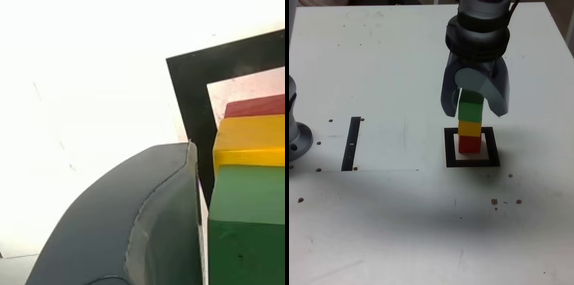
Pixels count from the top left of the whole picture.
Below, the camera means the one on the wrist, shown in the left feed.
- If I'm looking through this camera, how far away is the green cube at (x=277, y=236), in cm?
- 11.0 cm
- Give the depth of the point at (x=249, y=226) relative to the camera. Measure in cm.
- 11.2 cm
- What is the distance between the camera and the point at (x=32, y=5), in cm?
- 23.1 cm
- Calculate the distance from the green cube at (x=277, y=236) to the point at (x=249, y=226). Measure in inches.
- 0.3 in
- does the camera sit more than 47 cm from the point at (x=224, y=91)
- No
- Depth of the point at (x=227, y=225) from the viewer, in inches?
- 4.5 in
